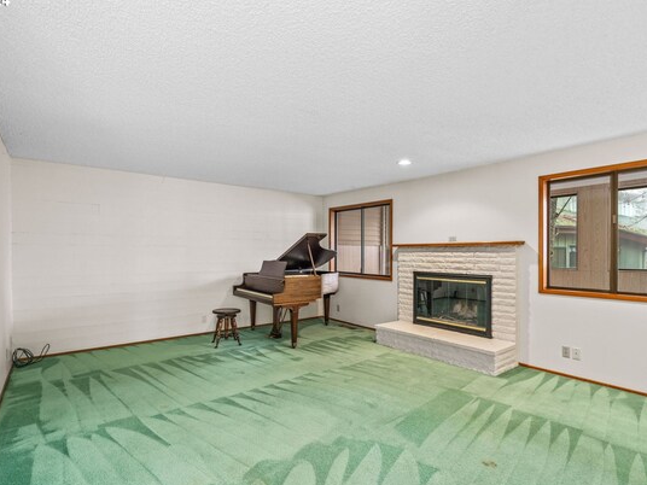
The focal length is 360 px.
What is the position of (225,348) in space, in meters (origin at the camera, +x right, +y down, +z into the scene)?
(-1.39, 1.51, 5.20)

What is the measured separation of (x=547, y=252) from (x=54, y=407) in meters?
5.23

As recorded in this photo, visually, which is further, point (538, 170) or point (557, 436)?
point (538, 170)

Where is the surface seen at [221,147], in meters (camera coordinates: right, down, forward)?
(-1.13, -1.06, 4.14)

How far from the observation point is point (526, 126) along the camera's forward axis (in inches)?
127

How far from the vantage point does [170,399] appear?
339 cm

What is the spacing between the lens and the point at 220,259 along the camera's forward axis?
20.7ft

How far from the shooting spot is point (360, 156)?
14.4 feet

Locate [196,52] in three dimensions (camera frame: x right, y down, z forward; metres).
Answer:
(-0.72, -1.08, 2.12)

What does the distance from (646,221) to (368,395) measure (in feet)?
18.3

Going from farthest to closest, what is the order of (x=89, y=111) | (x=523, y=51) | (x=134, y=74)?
(x=89, y=111), (x=134, y=74), (x=523, y=51)

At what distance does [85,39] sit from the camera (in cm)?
202

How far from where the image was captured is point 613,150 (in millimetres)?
3574

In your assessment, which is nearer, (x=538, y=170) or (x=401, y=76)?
(x=401, y=76)

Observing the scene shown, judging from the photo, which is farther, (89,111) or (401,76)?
(89,111)

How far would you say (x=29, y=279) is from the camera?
4762 mm

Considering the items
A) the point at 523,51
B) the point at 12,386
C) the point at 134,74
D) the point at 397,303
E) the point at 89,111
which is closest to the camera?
the point at 523,51

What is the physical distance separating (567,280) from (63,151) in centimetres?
858

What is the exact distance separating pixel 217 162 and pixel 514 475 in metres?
4.43

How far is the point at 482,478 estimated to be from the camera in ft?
6.97

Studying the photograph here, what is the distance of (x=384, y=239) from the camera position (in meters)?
6.79

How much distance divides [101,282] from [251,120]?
3.58m

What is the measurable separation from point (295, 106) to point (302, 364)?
2.95 m
